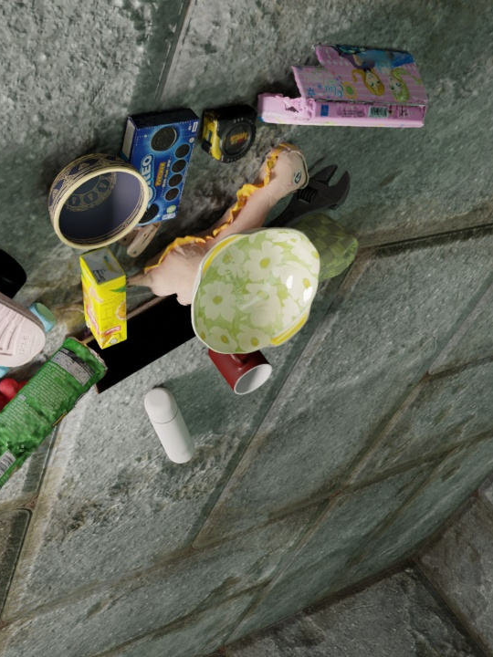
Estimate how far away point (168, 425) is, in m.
1.423
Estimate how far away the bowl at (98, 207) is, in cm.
92.5
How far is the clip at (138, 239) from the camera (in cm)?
104.6
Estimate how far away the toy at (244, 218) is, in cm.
109.0
